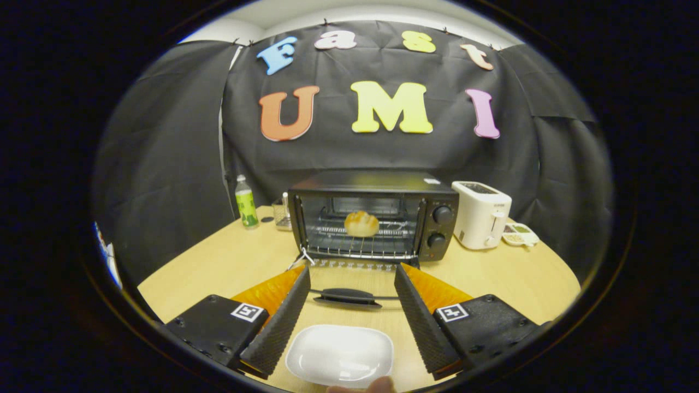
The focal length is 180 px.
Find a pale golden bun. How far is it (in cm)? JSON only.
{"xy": [360, 221], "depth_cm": 35.1}
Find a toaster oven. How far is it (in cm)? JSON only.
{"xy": [406, 198], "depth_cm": 30.0}
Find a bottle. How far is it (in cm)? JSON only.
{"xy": [243, 192], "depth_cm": 47.9}
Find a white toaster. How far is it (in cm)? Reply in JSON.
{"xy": [484, 202], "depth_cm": 32.6}
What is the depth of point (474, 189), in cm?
42.8
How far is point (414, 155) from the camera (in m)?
0.68
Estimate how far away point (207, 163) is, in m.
0.66
